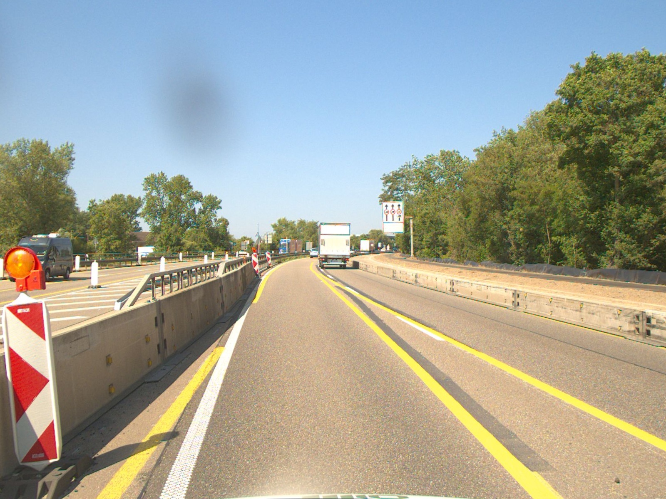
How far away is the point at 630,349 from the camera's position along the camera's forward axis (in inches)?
419

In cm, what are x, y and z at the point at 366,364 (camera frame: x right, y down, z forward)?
(45, 149, 917)

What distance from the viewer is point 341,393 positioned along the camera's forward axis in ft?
23.7

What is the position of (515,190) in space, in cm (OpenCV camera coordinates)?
(1253, -386, 4642)

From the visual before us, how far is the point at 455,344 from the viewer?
36.1 ft

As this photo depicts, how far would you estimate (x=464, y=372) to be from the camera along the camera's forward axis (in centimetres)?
855

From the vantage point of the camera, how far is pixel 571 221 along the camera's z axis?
38346 mm

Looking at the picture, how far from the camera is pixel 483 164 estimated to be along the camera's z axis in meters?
49.5

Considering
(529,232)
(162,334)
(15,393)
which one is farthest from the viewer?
(529,232)

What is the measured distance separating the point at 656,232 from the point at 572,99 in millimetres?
7532

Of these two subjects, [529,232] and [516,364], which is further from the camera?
[529,232]

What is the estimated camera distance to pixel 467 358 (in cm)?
971

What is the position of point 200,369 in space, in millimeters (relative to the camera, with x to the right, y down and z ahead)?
(-1704, 1471, 8610)

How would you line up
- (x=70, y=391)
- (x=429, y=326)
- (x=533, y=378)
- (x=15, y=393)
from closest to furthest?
(x=15, y=393) → (x=70, y=391) → (x=533, y=378) → (x=429, y=326)

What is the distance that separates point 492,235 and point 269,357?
46.6 m

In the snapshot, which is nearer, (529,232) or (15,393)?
(15,393)

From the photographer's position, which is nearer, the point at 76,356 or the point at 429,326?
the point at 76,356

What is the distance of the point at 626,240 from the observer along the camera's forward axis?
32.2 m

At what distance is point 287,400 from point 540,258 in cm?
4052

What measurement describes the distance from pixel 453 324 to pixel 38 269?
30244mm

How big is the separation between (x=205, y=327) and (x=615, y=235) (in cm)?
2597

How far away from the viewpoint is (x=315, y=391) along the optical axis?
24.1 ft

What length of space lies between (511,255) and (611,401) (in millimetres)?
43734
